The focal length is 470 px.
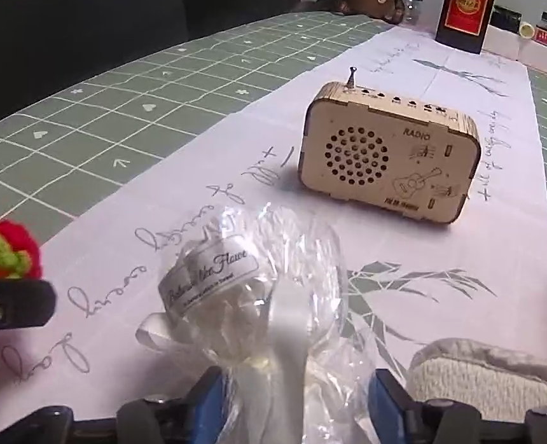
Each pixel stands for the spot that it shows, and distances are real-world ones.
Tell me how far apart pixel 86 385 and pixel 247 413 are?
0.101 m

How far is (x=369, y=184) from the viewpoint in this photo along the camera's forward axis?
12.38 inches

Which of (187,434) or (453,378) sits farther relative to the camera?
(453,378)

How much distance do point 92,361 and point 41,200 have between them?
0.145 m

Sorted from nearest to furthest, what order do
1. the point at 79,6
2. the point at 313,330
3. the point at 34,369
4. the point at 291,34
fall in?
the point at 313,330 → the point at 34,369 → the point at 79,6 → the point at 291,34

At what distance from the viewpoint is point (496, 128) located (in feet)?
1.653

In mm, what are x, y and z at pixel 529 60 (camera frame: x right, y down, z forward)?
(536, -357, 875)

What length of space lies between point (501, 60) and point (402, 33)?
210 mm

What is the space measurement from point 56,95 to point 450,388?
0.465 meters

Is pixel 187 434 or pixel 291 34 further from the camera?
pixel 291 34

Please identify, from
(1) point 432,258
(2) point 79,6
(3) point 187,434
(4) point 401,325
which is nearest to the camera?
(3) point 187,434

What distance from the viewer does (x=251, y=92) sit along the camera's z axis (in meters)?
0.492

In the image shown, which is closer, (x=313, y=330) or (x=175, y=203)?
(x=313, y=330)

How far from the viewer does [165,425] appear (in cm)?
8.7

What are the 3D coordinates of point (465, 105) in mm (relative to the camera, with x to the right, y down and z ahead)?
(238, -150, 555)

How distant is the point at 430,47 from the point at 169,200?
0.690m

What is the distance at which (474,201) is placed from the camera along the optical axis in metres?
0.355

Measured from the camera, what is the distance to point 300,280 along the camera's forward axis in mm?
148

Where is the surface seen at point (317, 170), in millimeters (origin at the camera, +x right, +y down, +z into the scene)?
(29, -35, 320)

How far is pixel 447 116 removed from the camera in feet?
0.967

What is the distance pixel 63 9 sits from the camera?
47.6 cm

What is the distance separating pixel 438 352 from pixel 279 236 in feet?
0.251

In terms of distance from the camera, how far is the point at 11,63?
0.422m
